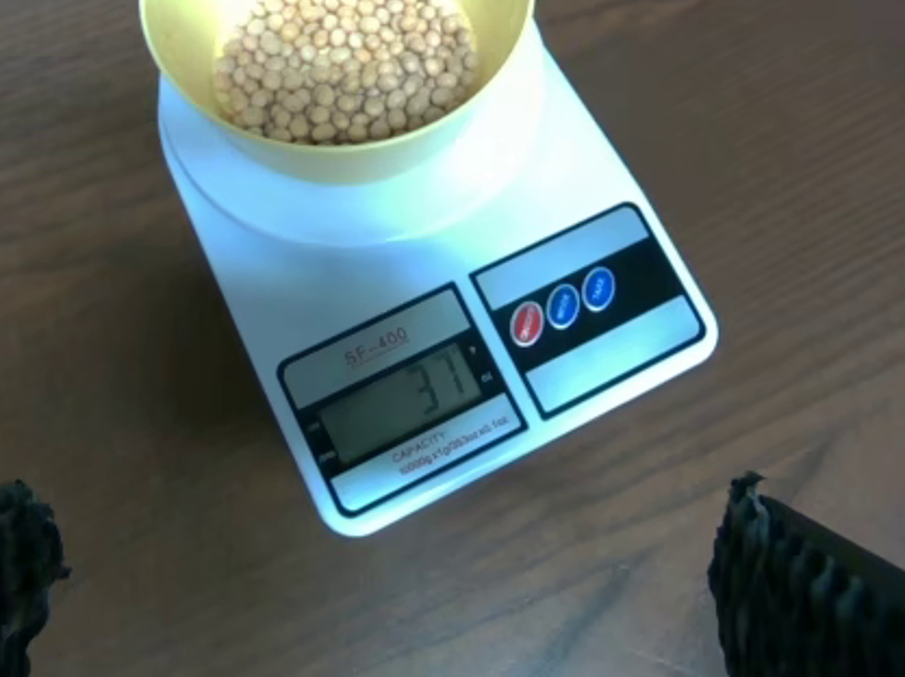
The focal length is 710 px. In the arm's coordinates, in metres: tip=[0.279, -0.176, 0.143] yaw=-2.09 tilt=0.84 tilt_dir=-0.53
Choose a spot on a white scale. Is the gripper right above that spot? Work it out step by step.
White scale: at (341, 276)
Where the gripper would land: (385, 557)
Error right in the image ≈ -0.016 m
Error up in the image ≈ 0.090 m
Image right, in the arm's axes = (cos(yaw), sin(yaw)) = (cos(-2.09), sin(-2.09)) = (-0.496, -0.868)
Image up, in the arm's axes = (-sin(yaw), cos(yaw)) = (0.868, -0.496)
Move = error right * image right + error up * image up = -0.016 * (-0.496, -0.868) + 0.090 * (0.868, -0.496) = (0.086, -0.031) m
New position = tip + move = (0.279, -0.176) + (0.086, -0.031) = (0.365, -0.207) m
Distance to move = sqrt(0.086^2 + (-0.031)^2) = 0.091 m
Lined up (within 0.02 m)? 0.091 >= 0.02, so no
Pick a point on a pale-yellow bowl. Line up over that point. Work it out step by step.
Pale-yellow bowl: at (339, 29)
Where the gripper would land: (385, 557)
Error right in the image ≈ -0.018 m
Error up in the image ≈ 0.172 m
Image right, in the arm's axes = (cos(yaw), sin(yaw)) = (cos(-2.09), sin(-2.09)) = (-0.496, -0.868)
Image up, in the arm's axes = (-sin(yaw), cos(yaw)) = (0.868, -0.496)
Move = error right * image right + error up * image up = -0.018 * (-0.496, -0.868) + 0.172 * (0.868, -0.496) = (0.158, -0.070) m
New position = tip + move = (0.279, -0.176) + (0.158, -0.070) = (0.437, -0.246) m
Distance to move = sqrt(0.158^2 + (-0.070)^2) = 0.173 m
Lined up to begin with (within 0.02 m)? 0.173 >= 0.02, so no
